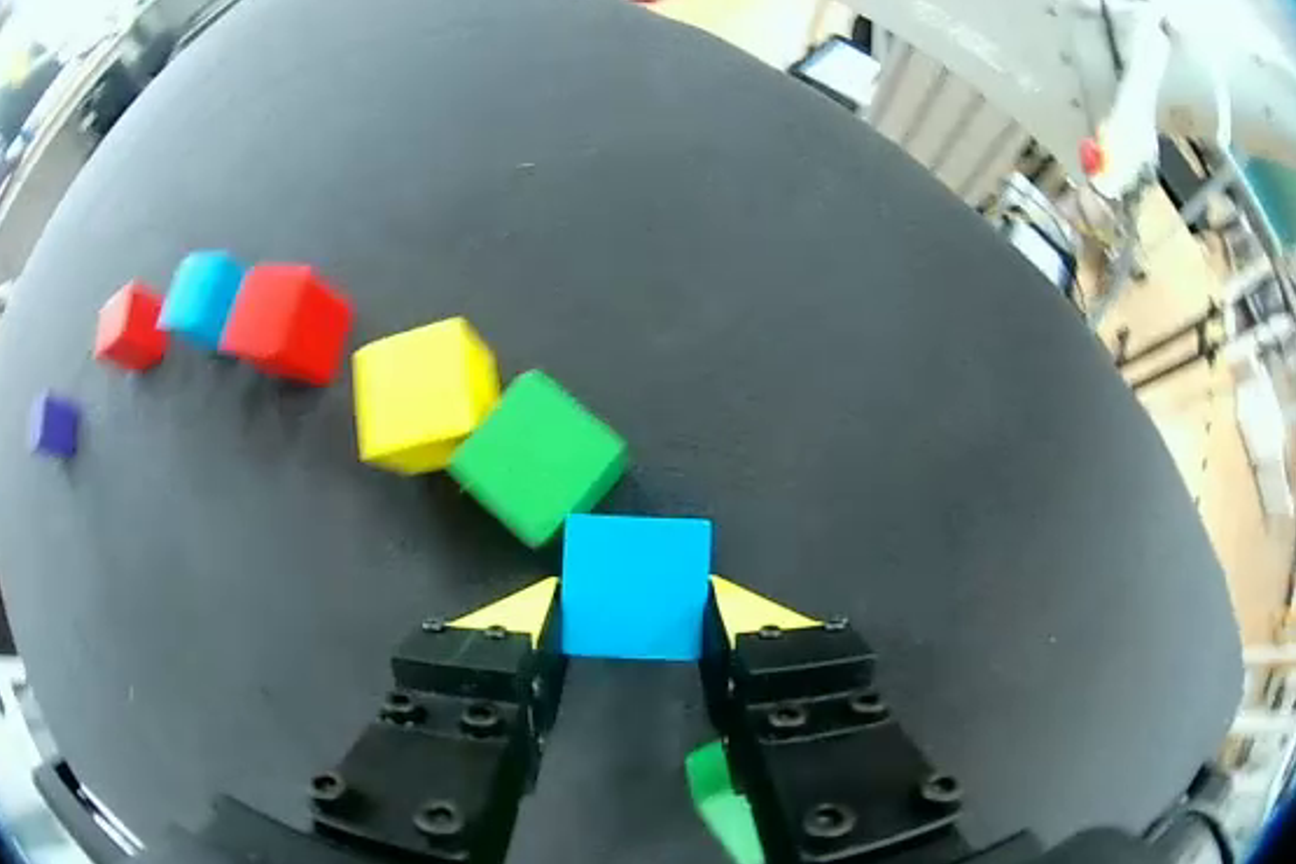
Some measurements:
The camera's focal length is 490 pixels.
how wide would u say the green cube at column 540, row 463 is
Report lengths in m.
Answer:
0.031 metres
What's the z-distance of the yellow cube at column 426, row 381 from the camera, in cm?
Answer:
11.3 centimetres
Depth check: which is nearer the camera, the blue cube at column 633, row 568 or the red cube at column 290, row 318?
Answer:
The blue cube
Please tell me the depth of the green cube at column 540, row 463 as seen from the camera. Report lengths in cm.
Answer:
10.9 centimetres
